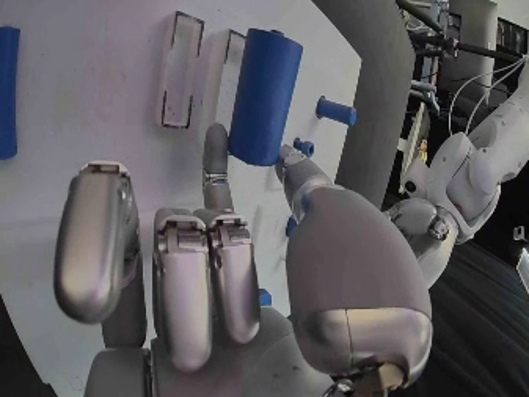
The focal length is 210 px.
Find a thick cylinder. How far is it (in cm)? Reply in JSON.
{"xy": [270, 66], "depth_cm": 10.3}
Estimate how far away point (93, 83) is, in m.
0.091
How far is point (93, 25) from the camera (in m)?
0.080
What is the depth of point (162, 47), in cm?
11.1
